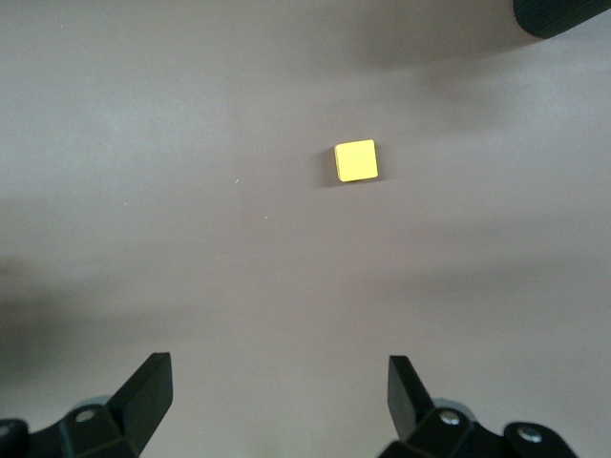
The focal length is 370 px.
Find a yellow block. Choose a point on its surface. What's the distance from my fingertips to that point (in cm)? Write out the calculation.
Where the fingertips would meet: at (283, 364), depth ~ 16.4 cm
Yellow block: at (355, 156), depth ~ 48.3 cm
Ahead = object depth - fingertip depth = 48.3 - 16.4 = 31.9 cm
Right of the fingertips ~ 7.3 cm
Down from the fingertips ~ -15.6 cm
Distance = sqrt(ahead**2 + right**2 + down**2) = sqrt(31.9**2 + 7.3**2 + (-15.6)**2) = 36.3 cm
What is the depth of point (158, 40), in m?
0.508
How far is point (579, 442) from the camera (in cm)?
61.5
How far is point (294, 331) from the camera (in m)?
0.590
